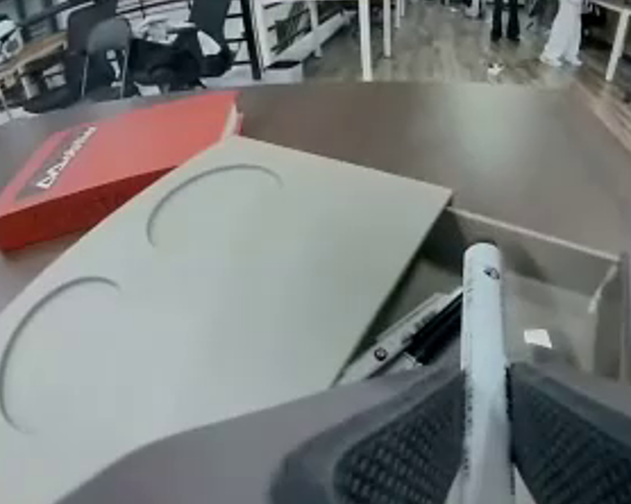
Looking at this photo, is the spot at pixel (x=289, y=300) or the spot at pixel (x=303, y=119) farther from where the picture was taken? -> spot at pixel (x=303, y=119)
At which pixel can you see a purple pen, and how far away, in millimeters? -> not found
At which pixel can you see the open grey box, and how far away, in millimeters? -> (x=607, y=296), 130 mm
